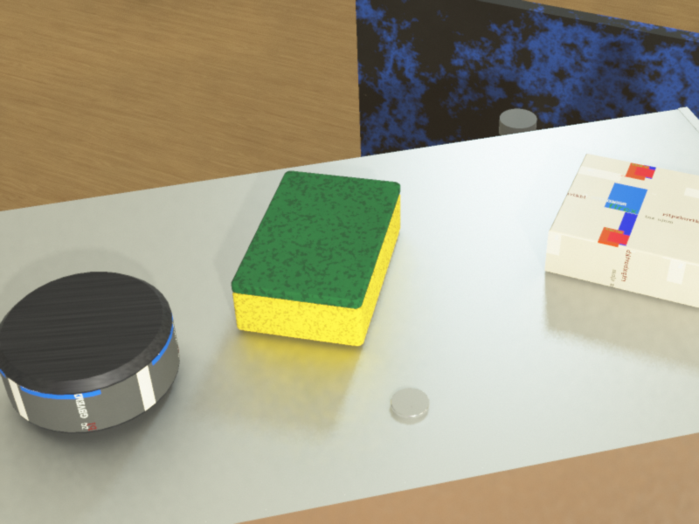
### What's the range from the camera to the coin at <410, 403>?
20.1 inches

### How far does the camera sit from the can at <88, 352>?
19.5 inches

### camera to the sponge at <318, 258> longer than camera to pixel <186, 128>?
no

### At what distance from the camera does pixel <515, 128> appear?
33.8 inches

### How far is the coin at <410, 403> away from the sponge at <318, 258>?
3.6 inches

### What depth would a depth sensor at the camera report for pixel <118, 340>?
19.8 inches

